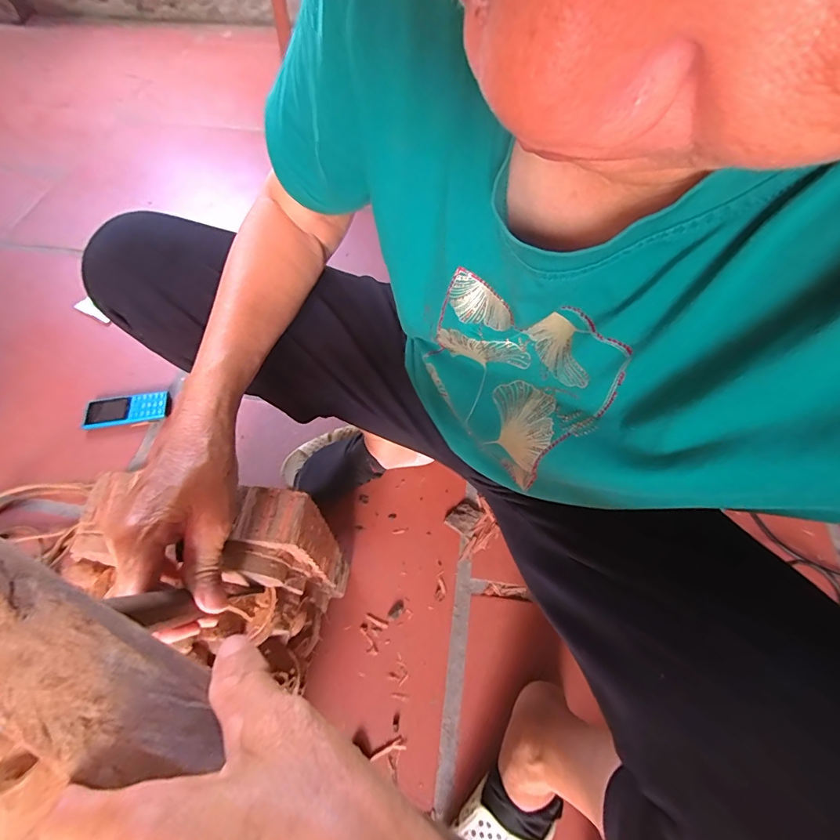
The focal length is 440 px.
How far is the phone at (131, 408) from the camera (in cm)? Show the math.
Edges: (84, 416), (170, 404)
Physical span across the view ≈ 14.3 cm
Span in pixels = sqrt((170 - 84)^2 + (416 - 404)^2) = 87 px
Distance = focal length * physical span / span in pixels = 440 * 14.3 / 87 = 72.3 cm
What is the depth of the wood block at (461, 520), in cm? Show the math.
Edges: (477, 501), (454, 530)
Physical span across the view ≈ 5.4 cm
Span in pixels = sqrt((477 - 454)^2 + (530 - 501)^2) = 37 px
Distance = focal length * physical span / span in pixels = 440 * 5.4 / 37 = 64.2 cm
